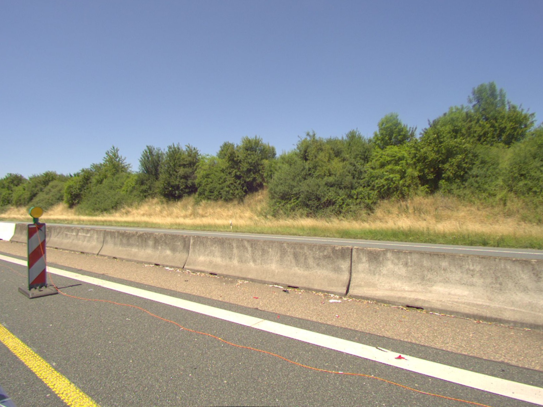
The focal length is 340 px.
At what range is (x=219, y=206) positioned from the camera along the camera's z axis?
127ft

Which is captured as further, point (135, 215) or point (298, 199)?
point (135, 215)

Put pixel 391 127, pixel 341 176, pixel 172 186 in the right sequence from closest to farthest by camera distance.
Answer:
pixel 341 176, pixel 391 127, pixel 172 186

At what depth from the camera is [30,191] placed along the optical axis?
71641mm

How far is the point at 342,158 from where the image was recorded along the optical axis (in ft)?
107

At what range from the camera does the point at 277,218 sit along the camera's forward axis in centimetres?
3108

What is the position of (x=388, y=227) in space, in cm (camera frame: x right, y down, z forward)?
(763, 156, 2295)

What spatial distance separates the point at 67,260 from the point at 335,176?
2461 cm

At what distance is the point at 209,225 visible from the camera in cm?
3175

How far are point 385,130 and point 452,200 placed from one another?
16427 millimetres

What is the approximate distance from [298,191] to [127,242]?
2244 cm

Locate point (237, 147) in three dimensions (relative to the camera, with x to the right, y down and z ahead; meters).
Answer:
(-4.93, -7.64, 47.41)

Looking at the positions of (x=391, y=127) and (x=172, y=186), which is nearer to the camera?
(x=391, y=127)

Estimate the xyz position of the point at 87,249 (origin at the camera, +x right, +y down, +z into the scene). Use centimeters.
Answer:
(-592, 144, 1046)

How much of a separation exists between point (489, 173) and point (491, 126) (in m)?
10.4

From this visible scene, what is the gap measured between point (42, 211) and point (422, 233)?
67.7 m

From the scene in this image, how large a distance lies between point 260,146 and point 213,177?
22.6 feet

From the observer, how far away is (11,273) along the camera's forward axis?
23.3ft

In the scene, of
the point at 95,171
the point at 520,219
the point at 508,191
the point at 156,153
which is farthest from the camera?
the point at 95,171

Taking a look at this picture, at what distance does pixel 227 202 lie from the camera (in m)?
39.0

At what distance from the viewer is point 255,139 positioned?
40841 millimetres

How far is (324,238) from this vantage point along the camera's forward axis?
23.8 metres

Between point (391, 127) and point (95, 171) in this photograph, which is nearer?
point (391, 127)
